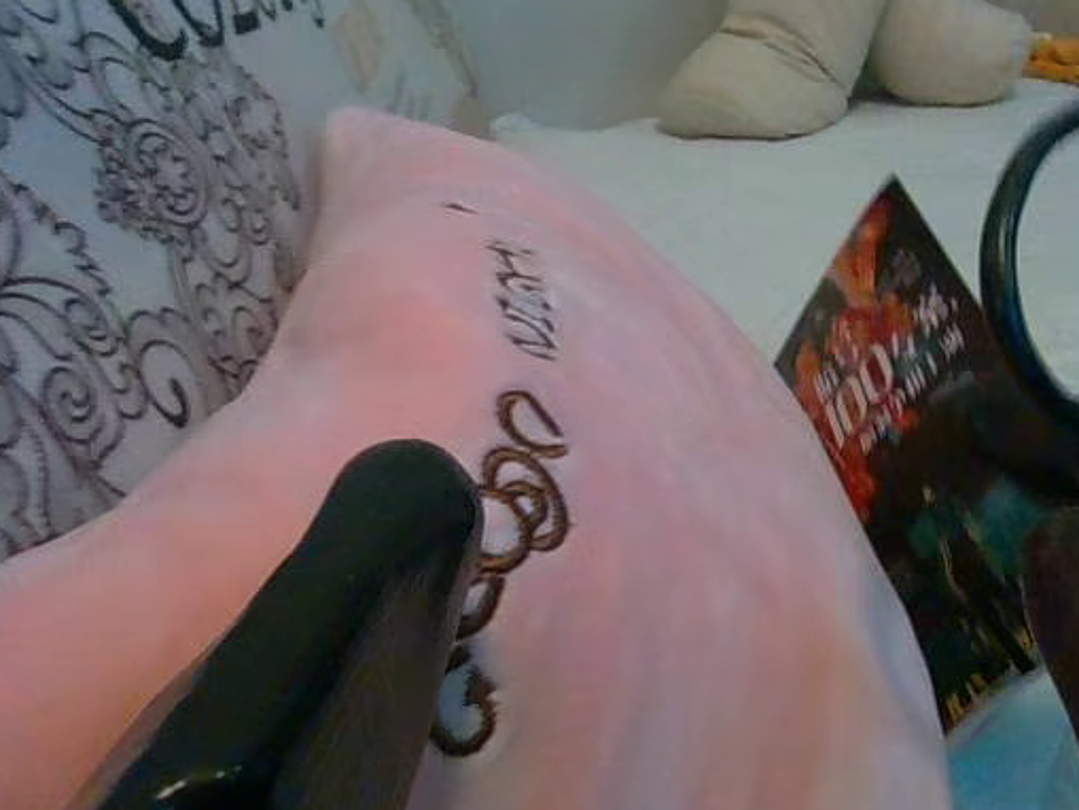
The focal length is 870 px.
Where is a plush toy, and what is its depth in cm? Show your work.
Position in the image: (815, 11)
Opposite edges: (706, 42), (1029, 42)
Size in the image = 1029 − 706 = 323 px
Real size ≈ 41.4 cm
Depth = focal length × real size ÷ size in the image = 870 × 41.4 ÷ 323 = 111.5 cm
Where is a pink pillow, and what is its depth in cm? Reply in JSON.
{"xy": [692, 768], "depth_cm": 14.1}
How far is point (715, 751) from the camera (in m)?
0.147
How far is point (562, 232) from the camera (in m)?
0.248
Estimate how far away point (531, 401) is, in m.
0.158
